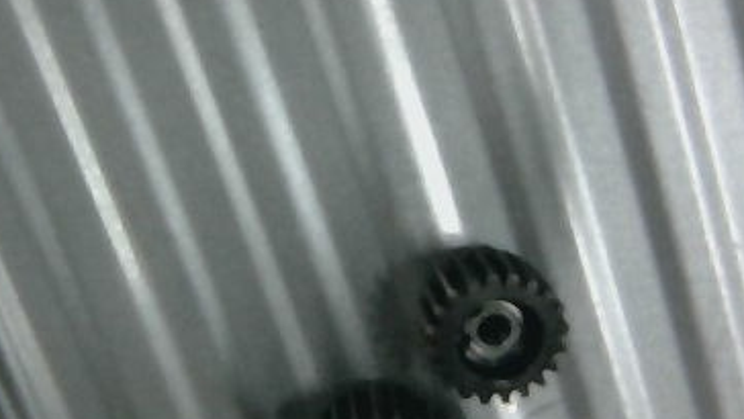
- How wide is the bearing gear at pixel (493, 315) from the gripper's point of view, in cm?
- I'd put it at 2.0 cm.
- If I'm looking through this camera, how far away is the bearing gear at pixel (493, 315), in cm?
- It's roughly 14.3 cm from the lens.
